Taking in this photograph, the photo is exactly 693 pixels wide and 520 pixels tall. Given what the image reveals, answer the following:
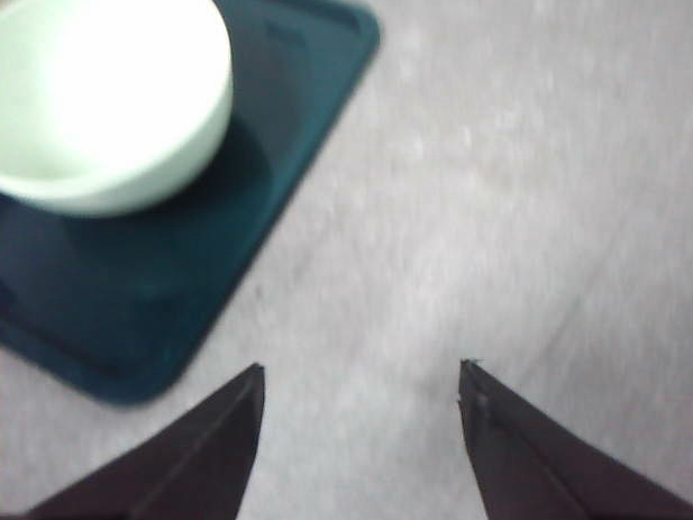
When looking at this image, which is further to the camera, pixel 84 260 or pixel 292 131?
pixel 292 131

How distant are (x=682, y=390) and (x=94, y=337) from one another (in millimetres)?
270

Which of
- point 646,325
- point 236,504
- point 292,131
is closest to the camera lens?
point 236,504

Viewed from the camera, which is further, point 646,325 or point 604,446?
point 646,325

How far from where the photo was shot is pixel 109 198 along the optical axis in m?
0.21

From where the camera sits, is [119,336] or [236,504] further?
[119,336]

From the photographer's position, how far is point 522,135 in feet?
0.93

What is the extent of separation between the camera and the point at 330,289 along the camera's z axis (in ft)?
0.83

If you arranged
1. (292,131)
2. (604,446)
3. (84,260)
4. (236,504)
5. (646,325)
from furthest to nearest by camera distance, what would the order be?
(292,131), (84,260), (646,325), (604,446), (236,504)

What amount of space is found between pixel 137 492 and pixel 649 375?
0.750ft

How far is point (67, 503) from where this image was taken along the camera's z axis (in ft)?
0.23

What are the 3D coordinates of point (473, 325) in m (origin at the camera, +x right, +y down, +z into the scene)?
(0.061, 0.031, 0.242)

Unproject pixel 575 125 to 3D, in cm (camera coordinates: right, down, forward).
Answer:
(12.9, -7.6, 28.4)

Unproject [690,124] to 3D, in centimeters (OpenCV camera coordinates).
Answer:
(19.3, -7.6, 28.1)

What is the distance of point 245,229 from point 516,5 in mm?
226

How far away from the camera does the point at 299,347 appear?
241 millimetres

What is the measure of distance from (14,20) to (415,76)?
21.0 cm

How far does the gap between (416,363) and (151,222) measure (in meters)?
0.15

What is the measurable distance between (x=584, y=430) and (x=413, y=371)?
77 mm

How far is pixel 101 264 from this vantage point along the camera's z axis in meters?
0.26

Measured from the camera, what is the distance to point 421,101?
29.6 centimetres

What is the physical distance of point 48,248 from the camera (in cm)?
26.5

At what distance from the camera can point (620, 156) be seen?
0.28 meters
